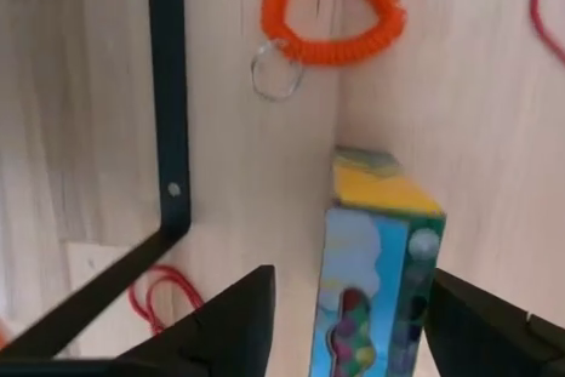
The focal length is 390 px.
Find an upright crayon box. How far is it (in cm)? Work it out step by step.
Pixel: (371, 301)
Endpoints: (319, 289), (427, 301)
Span in pixels = √((427 - 319)² + (301 - 289)²) = 109 px
Real span ≈ 2.5 cm
Depth = focal length · real span / span in pixels = 390 · 2.5 / 109 = 8.9 cm
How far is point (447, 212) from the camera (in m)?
0.187
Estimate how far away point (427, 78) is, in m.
0.170
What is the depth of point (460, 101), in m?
0.172
